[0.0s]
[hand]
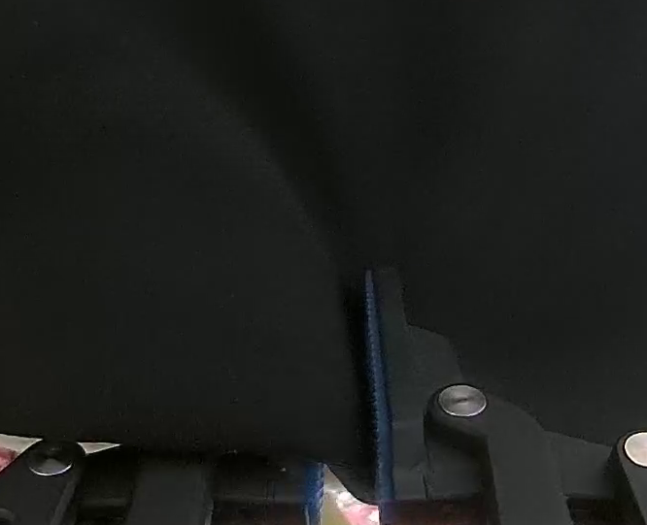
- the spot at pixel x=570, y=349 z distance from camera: 144 millimetres
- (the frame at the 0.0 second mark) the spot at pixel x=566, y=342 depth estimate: 144 millimetres
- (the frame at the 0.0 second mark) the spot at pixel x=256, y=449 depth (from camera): 78 millimetres
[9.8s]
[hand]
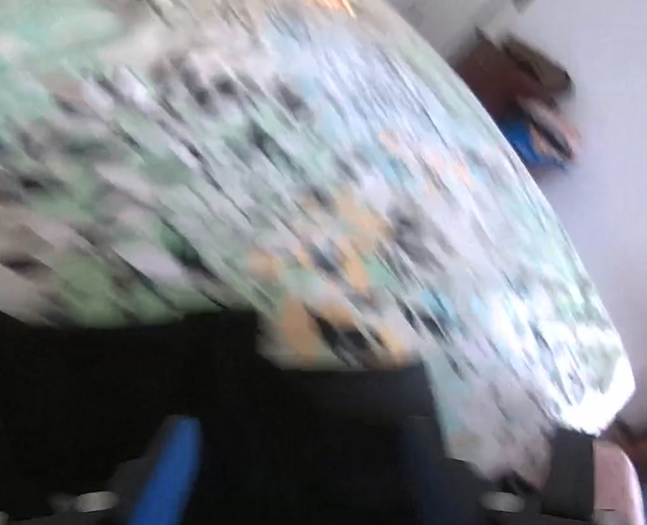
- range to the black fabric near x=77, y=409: 188 millimetres
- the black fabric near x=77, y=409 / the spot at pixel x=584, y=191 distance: 2239 millimetres
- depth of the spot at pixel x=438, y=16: 2604 millimetres
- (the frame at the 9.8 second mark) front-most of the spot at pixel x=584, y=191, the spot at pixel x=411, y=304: the spot at pixel x=411, y=304
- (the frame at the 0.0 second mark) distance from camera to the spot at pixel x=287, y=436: 78 millimetres
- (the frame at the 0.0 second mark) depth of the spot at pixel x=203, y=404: 77 millimetres
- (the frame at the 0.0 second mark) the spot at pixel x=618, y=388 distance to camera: 148 millimetres
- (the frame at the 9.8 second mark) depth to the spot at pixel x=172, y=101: 412 millimetres
